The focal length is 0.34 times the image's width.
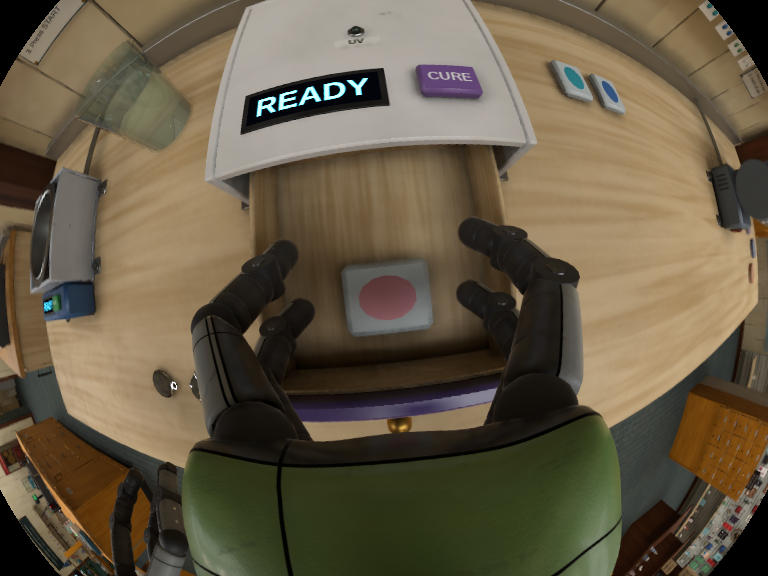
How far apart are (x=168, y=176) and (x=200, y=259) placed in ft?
0.398

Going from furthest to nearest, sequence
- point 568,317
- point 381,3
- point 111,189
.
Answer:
point 111,189, point 381,3, point 568,317

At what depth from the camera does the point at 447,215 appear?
18.8 centimetres

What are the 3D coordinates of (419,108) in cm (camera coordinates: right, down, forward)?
(1.9, -9.8, 11.8)

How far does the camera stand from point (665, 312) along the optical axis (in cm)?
21.1

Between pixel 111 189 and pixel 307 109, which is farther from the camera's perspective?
pixel 111 189

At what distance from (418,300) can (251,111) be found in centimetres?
16.4

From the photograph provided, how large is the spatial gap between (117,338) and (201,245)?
0.689ft

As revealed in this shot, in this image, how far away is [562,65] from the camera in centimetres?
18.8

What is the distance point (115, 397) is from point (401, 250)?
46.2 centimetres

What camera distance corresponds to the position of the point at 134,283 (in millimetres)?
213

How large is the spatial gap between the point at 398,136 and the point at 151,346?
1.082 ft

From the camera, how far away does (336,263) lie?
18.9cm

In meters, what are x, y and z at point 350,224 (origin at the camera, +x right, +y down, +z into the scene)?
(-0.025, -0.047, 0.188)

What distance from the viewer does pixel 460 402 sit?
0.444 ft

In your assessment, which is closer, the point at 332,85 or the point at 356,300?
the point at 332,85

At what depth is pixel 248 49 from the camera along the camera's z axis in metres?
0.117

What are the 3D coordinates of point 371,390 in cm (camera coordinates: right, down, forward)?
(-0.7, 6.1, 14.7)

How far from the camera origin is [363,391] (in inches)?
5.80

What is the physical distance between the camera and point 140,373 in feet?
0.709

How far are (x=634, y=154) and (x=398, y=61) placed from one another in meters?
0.348

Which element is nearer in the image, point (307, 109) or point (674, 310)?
point (307, 109)

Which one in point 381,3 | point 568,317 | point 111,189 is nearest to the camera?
point 568,317
